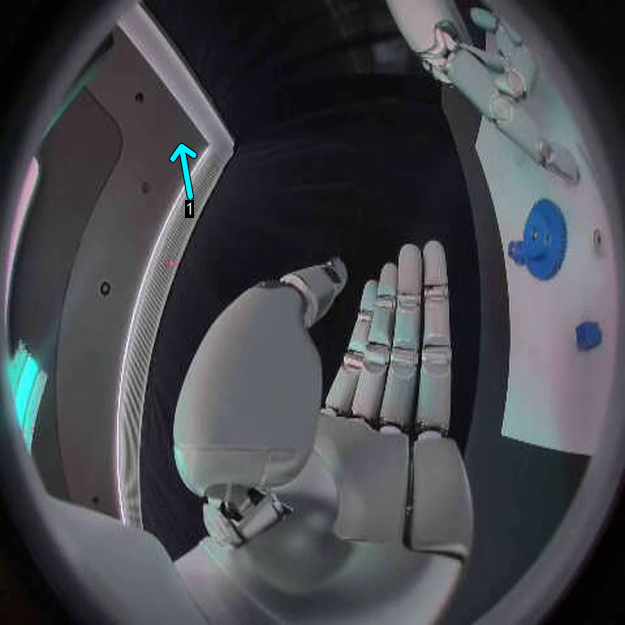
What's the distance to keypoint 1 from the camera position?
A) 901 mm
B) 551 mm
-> A
